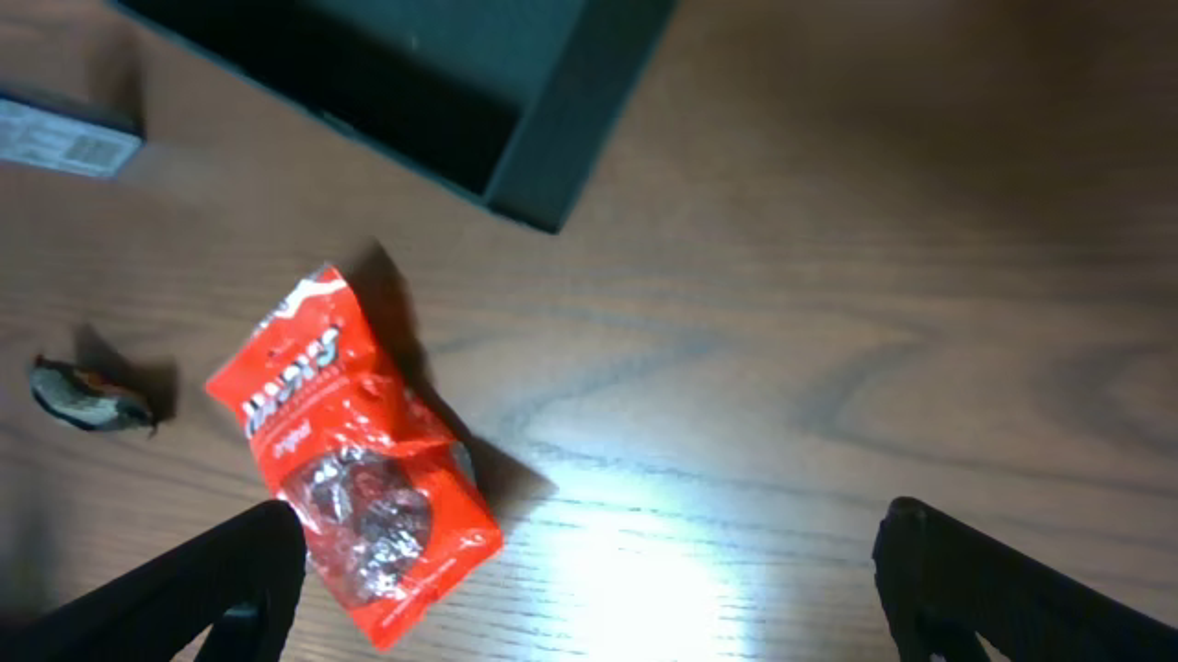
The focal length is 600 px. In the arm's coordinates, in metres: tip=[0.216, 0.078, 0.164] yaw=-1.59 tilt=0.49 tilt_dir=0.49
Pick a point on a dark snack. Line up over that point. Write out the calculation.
Dark snack: pixel (83, 401)
Spot straight below the gripper: (684, 403)
Offset right in the picture ≈ -0.321 m
Offset up in the picture ≈ -0.008 m
Picture right, in the arm's axes = (cos(yaw), sin(yaw)) = (cos(-1.59), sin(-1.59)) = (-0.019, -1.000)
Picture up, in the arm's axes = (-sin(yaw), cos(yaw)) = (1.000, -0.019)
Move = offset right × picture right + offset up × picture up = -0.321 × (-0.019, -1.000) + (-0.008) × (1.000, -0.019) = (-0.002, 0.321) m
New position = tip + move = (0.216, 0.078) + (-0.002, 0.321) = (0.214, 0.399) m
Length of the move = √((-0.002)² + 0.321²) = 0.321 m
Lined up before moving (within 0.02 m)? 0.321 ≥ 0.02, so no
